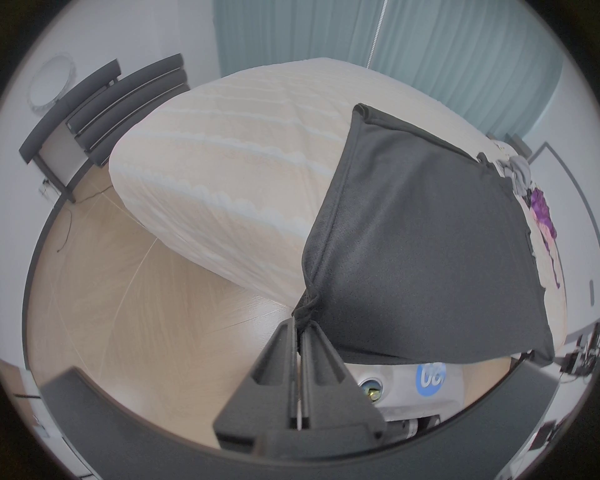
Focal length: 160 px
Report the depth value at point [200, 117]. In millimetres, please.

203 mm

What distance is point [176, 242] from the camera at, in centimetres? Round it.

31 cm

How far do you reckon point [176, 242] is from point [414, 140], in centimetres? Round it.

49 cm

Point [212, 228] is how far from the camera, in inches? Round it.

7 in

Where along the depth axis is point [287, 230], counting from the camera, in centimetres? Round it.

15 cm

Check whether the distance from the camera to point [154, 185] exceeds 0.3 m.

No

